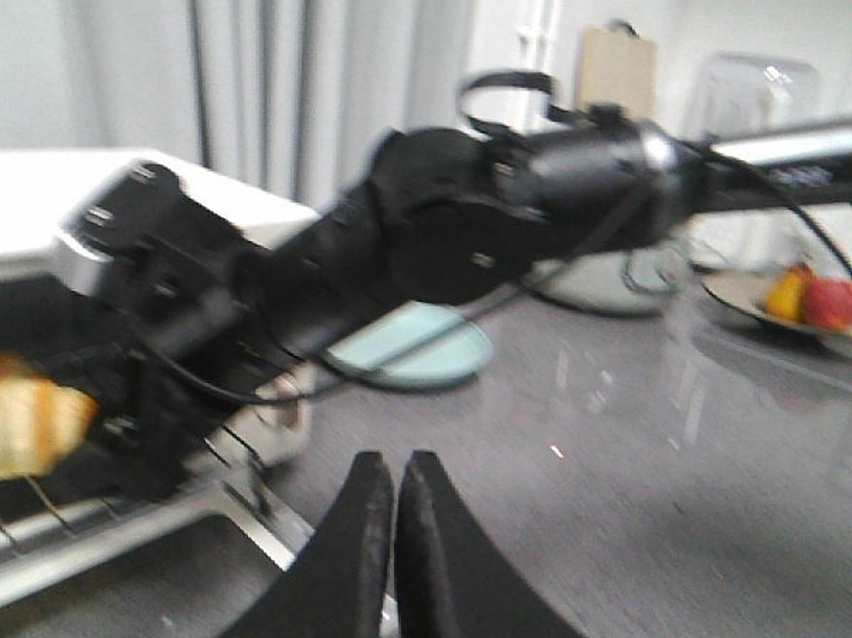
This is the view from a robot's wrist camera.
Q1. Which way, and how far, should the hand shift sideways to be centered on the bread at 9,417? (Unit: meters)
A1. left 0.185 m

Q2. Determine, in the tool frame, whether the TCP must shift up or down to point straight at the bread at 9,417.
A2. down

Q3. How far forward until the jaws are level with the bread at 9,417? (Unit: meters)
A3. 0.205 m

